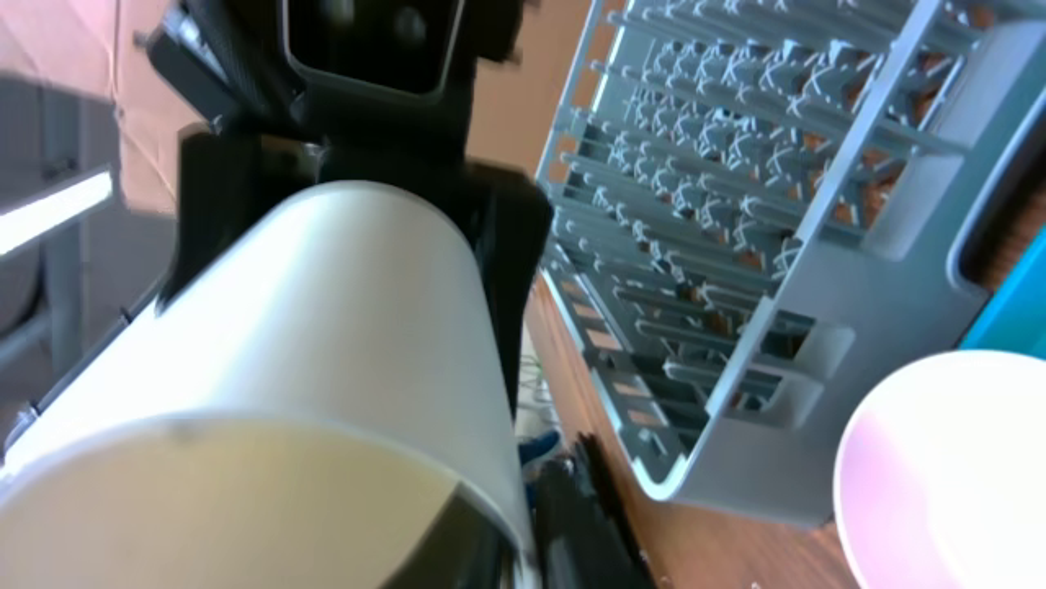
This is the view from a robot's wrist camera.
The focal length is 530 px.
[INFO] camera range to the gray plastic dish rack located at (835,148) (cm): 33.5
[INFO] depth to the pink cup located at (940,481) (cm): 23.7
